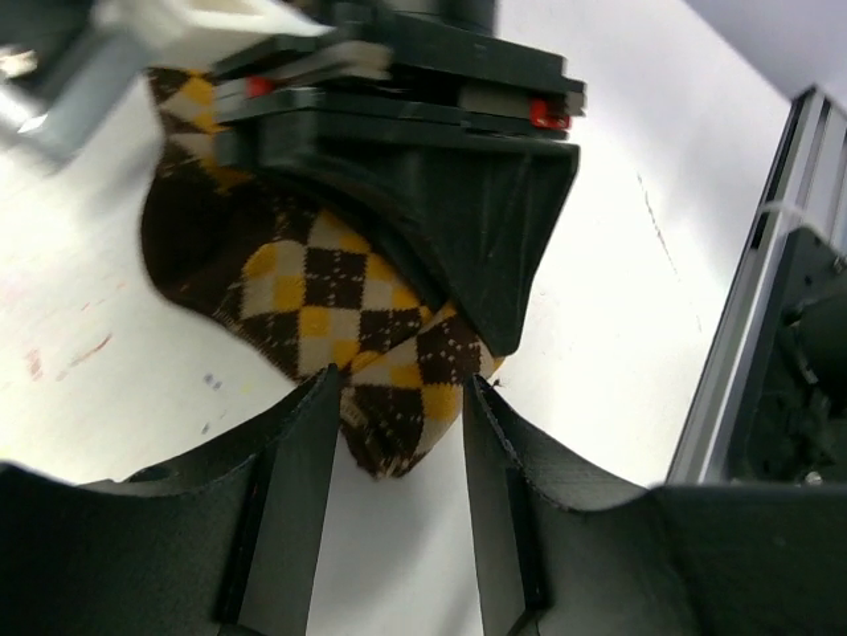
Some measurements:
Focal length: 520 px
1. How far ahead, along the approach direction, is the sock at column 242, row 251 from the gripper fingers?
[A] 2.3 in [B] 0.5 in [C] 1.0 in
[A]
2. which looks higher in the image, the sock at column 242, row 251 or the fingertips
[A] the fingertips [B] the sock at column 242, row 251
[B]
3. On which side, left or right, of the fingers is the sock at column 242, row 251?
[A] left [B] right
[A]
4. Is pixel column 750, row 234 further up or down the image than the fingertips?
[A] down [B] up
[B]
